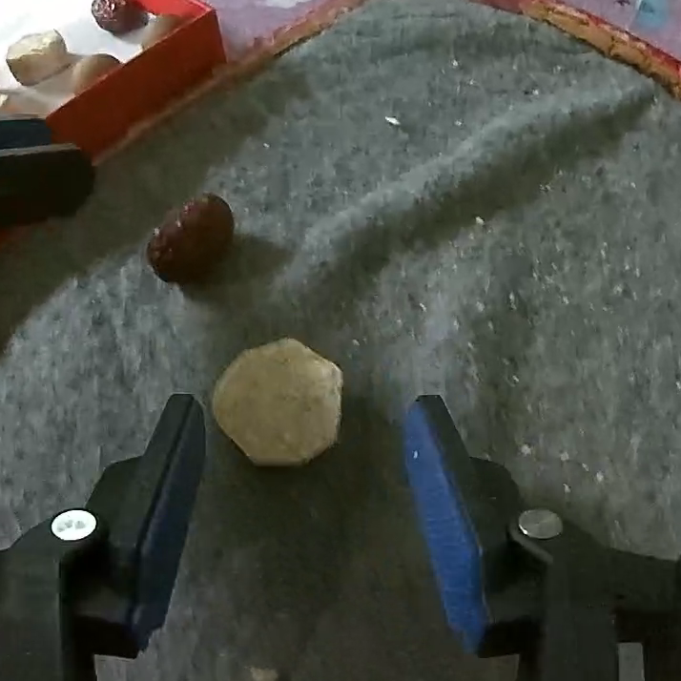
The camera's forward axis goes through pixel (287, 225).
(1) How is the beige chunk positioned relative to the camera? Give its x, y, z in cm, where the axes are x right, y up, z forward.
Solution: [-0.3, -3.2, 13.3]
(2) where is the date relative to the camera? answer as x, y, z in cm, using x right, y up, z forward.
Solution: [-2.9, 0.8, 15.9]
